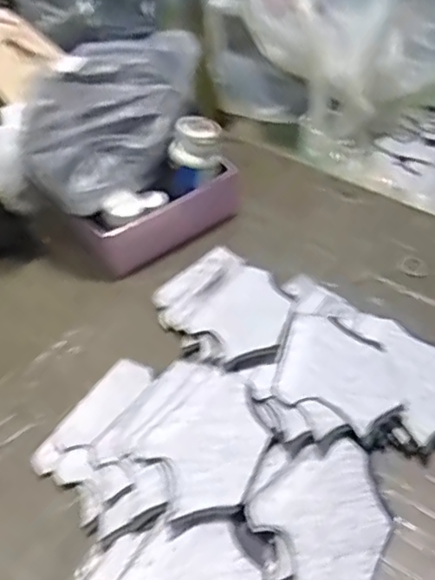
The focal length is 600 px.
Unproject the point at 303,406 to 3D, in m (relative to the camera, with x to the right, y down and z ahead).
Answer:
(0.074, 0.099, 0.504)

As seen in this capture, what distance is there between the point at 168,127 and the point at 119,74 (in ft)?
0.209

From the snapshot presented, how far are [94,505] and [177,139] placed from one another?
37.9cm

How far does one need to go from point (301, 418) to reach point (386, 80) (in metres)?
0.526

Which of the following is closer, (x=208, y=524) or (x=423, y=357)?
(x=208, y=524)

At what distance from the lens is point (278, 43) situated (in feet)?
2.662

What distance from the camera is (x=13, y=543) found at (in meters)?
0.467

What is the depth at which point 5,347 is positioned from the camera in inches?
24.54

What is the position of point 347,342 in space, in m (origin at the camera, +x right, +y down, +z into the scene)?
(0.121, 0.048, 0.549)

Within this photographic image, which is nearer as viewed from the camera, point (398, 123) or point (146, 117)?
point (146, 117)

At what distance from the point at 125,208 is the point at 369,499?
0.379 meters

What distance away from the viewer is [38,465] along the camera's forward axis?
1.695 ft

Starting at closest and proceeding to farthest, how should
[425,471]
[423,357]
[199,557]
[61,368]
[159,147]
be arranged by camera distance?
[199,557]
[425,471]
[423,357]
[61,368]
[159,147]

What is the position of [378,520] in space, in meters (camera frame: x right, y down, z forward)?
(0.123, 0.177, 0.435)

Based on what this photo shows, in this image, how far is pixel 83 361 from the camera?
23.55 inches

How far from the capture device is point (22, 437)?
539 millimetres

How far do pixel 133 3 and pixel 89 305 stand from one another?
0.585 m

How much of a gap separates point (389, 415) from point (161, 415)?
0.649 ft

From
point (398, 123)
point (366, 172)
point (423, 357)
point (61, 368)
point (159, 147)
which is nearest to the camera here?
point (423, 357)

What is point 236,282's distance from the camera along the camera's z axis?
2.086ft

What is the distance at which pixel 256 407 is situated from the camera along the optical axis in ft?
1.677

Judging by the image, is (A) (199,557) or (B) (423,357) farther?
(B) (423,357)

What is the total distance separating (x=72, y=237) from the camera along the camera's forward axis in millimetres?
715
